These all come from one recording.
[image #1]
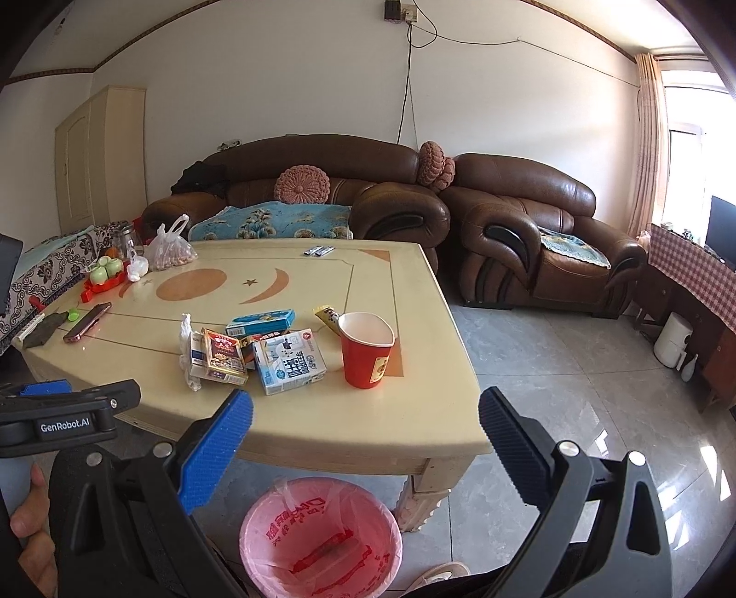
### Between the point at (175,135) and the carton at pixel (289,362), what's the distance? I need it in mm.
Straight line: 2793 mm.

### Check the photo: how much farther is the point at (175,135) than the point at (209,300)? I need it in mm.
Depth difference is 1241 mm.

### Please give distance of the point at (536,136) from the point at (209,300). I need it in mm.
~2528 mm

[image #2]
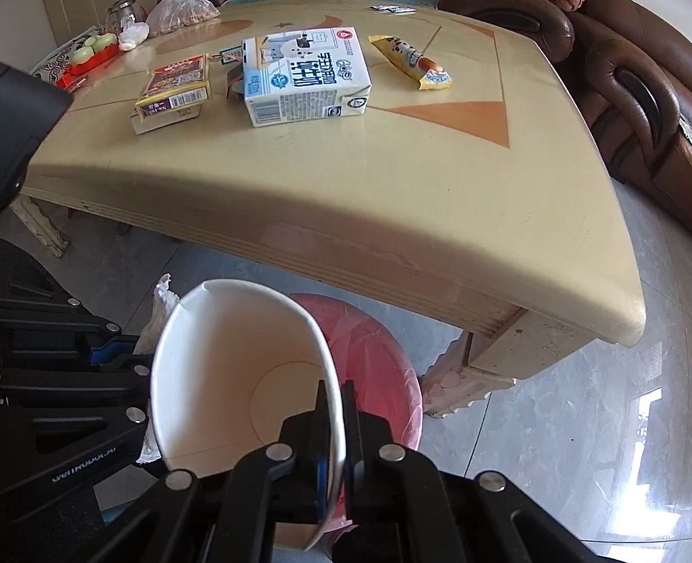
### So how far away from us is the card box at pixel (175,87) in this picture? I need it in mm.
188 mm from the camera.

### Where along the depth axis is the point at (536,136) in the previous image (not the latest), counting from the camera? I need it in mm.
Roughly 1685 mm.

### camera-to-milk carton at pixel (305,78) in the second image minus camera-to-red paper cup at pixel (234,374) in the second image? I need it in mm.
About 55 mm.

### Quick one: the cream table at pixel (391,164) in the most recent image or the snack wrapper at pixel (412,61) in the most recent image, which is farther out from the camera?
The snack wrapper is deeper.

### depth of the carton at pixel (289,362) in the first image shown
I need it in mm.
Maybe 350 mm.

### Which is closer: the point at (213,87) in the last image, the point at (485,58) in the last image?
It looks like the point at (213,87) in the last image is nearer.

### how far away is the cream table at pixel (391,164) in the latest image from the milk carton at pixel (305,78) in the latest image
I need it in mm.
Approximately 82 mm.

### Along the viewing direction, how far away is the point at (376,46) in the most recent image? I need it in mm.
281 mm from the camera.

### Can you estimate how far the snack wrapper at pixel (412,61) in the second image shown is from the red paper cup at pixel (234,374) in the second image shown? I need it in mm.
Estimated: 302 mm.

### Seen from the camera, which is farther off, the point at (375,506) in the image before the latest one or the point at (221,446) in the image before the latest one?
The point at (375,506) in the image before the latest one lies farther out.

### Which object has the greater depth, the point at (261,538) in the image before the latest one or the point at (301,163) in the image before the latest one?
I think the point at (301,163) in the image before the latest one.

